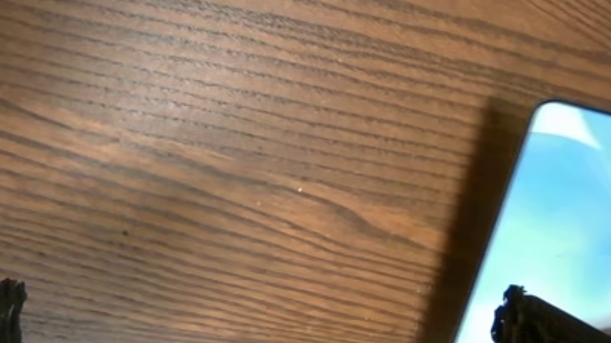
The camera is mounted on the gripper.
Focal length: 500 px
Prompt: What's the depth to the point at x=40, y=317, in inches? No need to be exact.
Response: Around 7 inches.

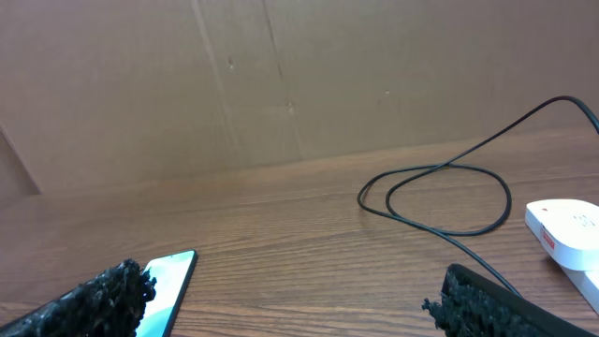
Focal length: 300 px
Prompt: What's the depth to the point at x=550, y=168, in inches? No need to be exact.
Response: Around 16 inches.

